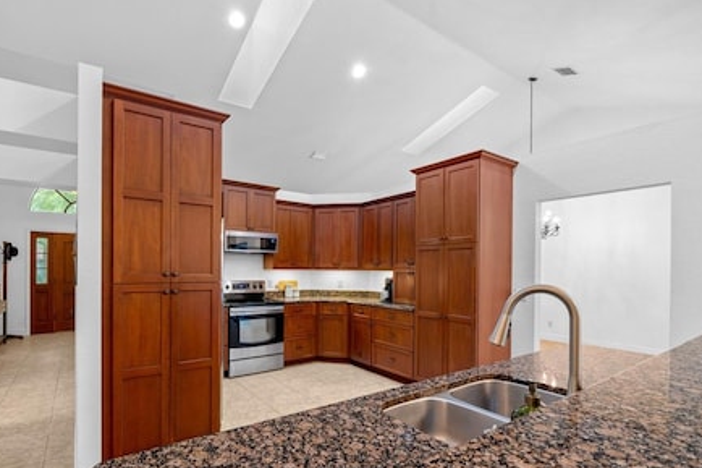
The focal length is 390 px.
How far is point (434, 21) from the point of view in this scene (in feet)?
11.3

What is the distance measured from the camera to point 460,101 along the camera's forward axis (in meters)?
4.79

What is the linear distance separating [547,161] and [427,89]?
1.46 metres

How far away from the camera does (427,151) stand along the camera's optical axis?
5.64m

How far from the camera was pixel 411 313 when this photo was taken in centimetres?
454

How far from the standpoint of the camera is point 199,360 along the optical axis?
98.7 inches

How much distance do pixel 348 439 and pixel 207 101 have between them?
12.7 ft

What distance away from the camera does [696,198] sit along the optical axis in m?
3.08

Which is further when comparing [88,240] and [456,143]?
[456,143]

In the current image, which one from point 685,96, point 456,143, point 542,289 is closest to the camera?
point 542,289

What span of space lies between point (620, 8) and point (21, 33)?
14.2 ft

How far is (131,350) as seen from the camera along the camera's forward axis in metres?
2.24

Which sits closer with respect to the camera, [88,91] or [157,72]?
[88,91]

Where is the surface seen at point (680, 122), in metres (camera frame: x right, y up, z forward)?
(2.34, 0.77, 3.17)

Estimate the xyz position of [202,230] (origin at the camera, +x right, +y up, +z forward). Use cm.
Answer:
(-105, 1, 261)

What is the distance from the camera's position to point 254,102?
165 inches

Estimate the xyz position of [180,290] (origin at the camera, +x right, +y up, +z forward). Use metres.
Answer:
(-1.17, -0.39, 2.47)

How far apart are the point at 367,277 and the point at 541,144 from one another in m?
2.91

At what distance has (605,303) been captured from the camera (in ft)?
21.4

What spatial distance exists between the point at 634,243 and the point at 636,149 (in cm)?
371

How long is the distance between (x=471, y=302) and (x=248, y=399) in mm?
2398

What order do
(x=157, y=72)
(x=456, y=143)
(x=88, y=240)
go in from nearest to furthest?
(x=88, y=240)
(x=157, y=72)
(x=456, y=143)
